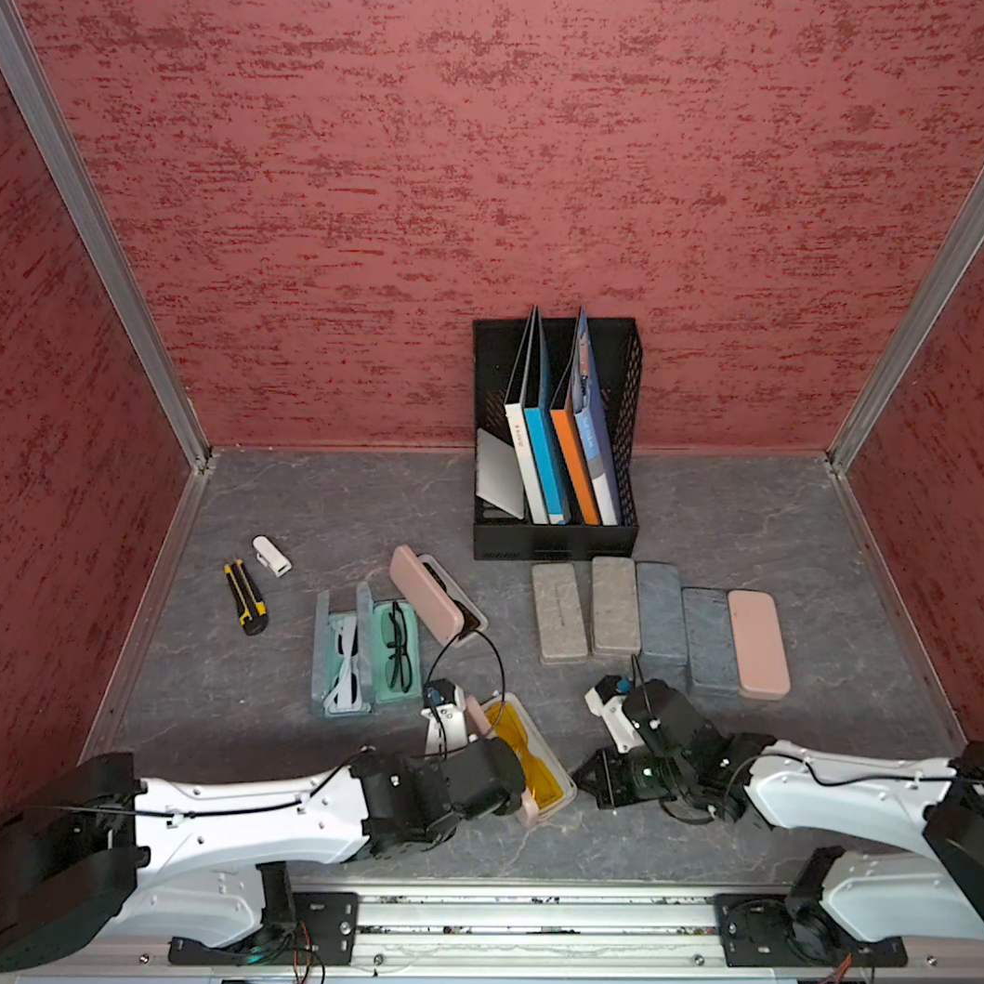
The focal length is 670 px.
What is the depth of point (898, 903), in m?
0.562
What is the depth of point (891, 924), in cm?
58.5
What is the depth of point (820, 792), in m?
0.556
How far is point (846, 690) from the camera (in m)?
0.949
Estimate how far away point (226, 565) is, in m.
1.062
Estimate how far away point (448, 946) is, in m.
0.748
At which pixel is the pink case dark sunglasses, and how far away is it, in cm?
(454, 621), 92.6 cm
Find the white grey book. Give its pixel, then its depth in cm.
(502, 478), 111.4 cm
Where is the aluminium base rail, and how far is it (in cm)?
(756, 931), 75.1 cm
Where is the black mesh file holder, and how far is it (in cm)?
(502, 533), 102.9 cm
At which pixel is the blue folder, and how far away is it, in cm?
(604, 476), 94.7 cm
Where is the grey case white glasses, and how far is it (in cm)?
(342, 642), 96.1 cm
